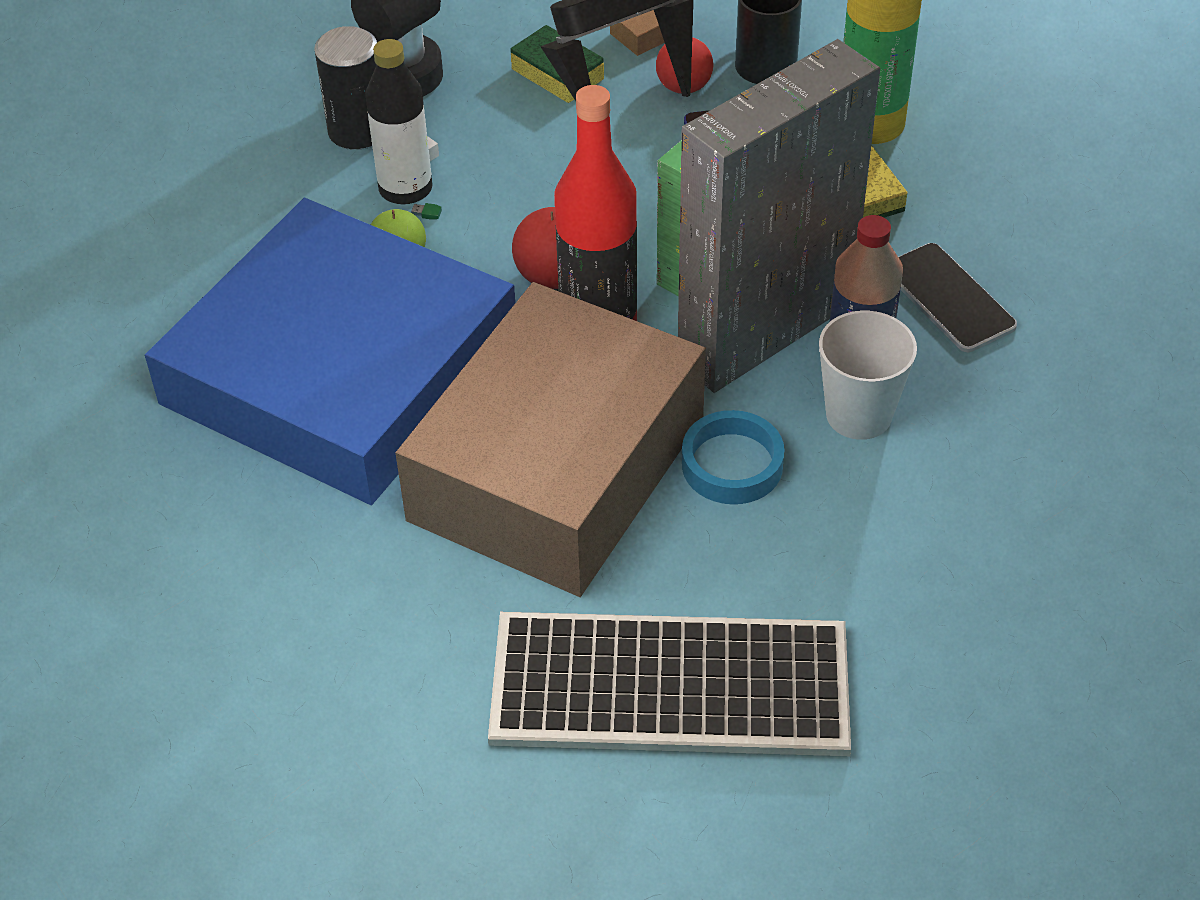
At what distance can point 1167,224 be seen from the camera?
2.010m

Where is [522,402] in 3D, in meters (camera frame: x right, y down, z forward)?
(-0.070, -0.043, 1.732)

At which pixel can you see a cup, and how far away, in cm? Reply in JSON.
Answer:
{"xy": [865, 357], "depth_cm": 183.5}

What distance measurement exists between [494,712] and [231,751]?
0.729ft

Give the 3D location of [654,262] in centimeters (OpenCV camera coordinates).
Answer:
(5.6, -19.3, 198.6)

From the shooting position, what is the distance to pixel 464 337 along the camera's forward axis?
5.982 feet

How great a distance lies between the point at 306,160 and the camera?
2098mm

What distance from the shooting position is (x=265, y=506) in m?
1.786

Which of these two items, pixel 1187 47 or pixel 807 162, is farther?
pixel 1187 47

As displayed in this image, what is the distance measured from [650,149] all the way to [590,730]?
74.9cm

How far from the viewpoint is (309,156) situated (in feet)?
6.898

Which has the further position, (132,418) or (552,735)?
(132,418)

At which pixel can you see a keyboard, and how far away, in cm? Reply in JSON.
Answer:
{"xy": [671, 684], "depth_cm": 163.2}

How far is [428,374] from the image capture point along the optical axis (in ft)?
5.884

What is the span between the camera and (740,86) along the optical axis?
2.167 meters

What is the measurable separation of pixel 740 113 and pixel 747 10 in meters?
0.469

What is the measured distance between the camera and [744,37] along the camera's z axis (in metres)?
2.134

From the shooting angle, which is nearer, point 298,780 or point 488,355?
point 298,780

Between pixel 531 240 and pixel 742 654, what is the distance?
1.642 feet
